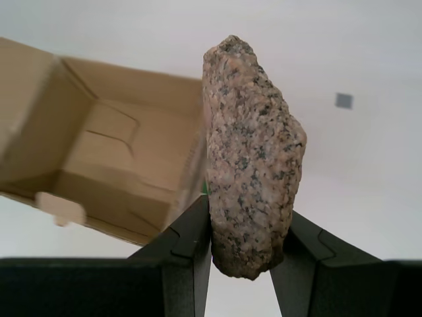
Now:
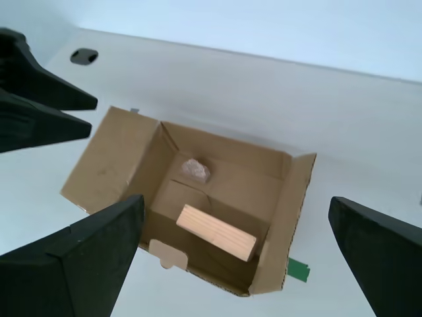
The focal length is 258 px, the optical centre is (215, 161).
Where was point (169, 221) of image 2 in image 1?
[84, 179]
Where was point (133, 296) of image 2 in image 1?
hidden
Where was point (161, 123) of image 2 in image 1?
[62, 60]
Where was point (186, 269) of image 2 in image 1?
[85, 224]
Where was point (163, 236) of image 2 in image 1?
[78, 195]
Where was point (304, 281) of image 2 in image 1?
hidden
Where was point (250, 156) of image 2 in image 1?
[171, 95]
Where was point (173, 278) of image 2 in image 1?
[92, 241]
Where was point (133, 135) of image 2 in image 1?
[20, 71]
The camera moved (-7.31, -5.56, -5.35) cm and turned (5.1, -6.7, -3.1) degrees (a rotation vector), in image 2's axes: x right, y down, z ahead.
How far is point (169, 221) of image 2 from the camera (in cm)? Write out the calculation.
Match in image 1: (84, 179)
Lens distortion: small
Without the rotation = (84, 179) rotated by (-5.1, 6.7, 3.1) degrees = (118, 195)
Disparity in x = 118 − 169 = -51 px
Pixels from centre = 118 − 215 = -97 px
Depth = (focal length × move right − pixels from centre × move ahead) ÷ disparity = (258 × (-7.31) − (-97) × (-5.35)) ÷ (-51) = (-1885.98 − 518.95) ÷ (-51) = -2404.93 ÷ (-51) = 47.2 cm
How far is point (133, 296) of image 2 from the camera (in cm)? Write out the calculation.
Match in image 1: hidden, so can't triangulate
Estimated depth ≈ 43.6 cm
